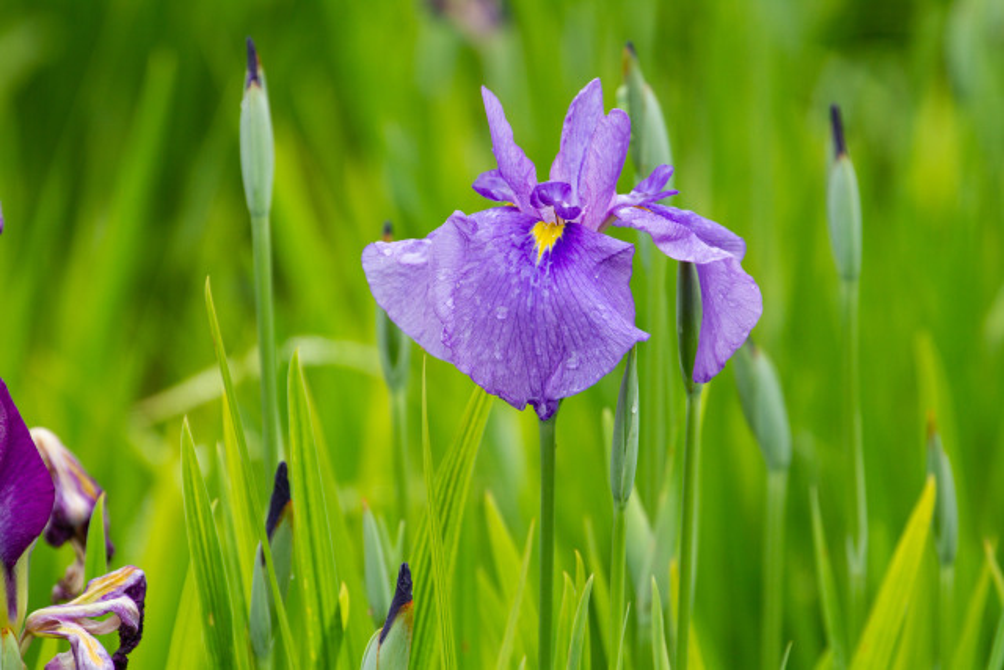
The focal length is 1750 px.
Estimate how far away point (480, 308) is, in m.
0.552
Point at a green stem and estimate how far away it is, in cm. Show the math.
Location: (857, 460)
Endpoints: (851, 281), (854, 642)
Apparent size = sqrt((854 - 851)**2 + (642 - 281)**2) = 361 px
Physical size ~ 15.8 cm
Distance from the camera = focal length * physical size / apparent size = 1750 * 15.8 / 361 = 76.6 cm
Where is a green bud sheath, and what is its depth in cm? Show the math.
Location: (256, 140)
Endpoints: (250, 40), (259, 215)
Apparent size = sqrt((259 - 250)**2 + (215 - 40)**2) = 175 px
Physical size ~ 6.9 cm
Distance from the camera = focal length * physical size / apparent size = 1750 * 6.9 / 175 = 69.0 cm
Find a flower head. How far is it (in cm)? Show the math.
Location: (554, 269)
Endpoints: (375, 297), (739, 240)
Apparent size = sqrt((739 - 375)**2 + (297 - 240)**2) = 368 px
Physical size ~ 11.8 cm
Distance from the camera = focal length * physical size / apparent size = 1750 * 11.8 / 368 = 56.1 cm
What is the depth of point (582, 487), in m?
1.018
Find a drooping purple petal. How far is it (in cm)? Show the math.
Location: (535, 308)
Endpoints: (440, 229), (620, 358)
Apparent size = sqrt((620 - 440)**2 + (358 - 229)**2) = 221 px
Physical size ~ 7.0 cm
Distance from the camera = focal length * physical size / apparent size = 1750 * 7.0 / 221 = 55.4 cm
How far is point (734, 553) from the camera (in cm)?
102.7
